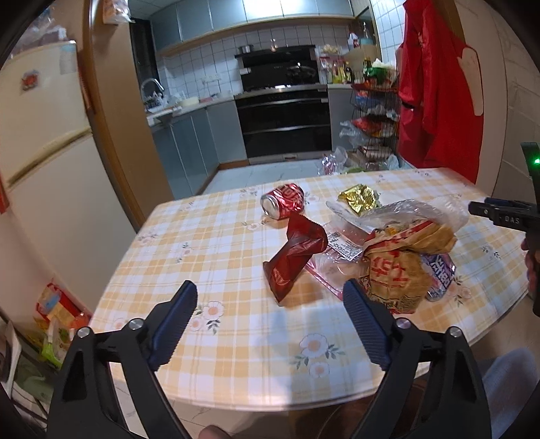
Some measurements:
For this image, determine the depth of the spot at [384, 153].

approximately 1.4 meters

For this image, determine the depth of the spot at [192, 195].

approximately 1.6 meters

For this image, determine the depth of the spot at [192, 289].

approximately 0.1 meters

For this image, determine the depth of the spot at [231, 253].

approximately 0.4 meters

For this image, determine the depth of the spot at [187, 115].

approximately 1.5 meters

